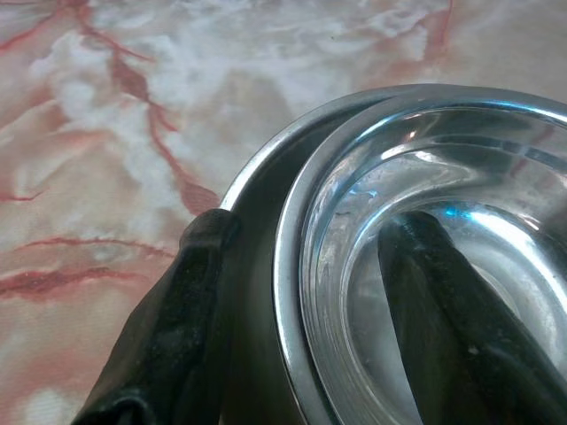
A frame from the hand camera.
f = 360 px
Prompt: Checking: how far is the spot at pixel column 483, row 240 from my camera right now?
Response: approx. 14.1 cm

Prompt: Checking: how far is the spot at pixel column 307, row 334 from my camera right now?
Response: approx. 8.4 cm

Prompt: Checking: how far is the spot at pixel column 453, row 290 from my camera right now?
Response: approx. 6.5 cm

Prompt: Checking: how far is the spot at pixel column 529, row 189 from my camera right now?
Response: approx. 13.6 cm

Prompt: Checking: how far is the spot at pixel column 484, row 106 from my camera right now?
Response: approx. 12.5 cm

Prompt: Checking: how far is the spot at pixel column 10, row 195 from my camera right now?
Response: approx. 15.8 cm

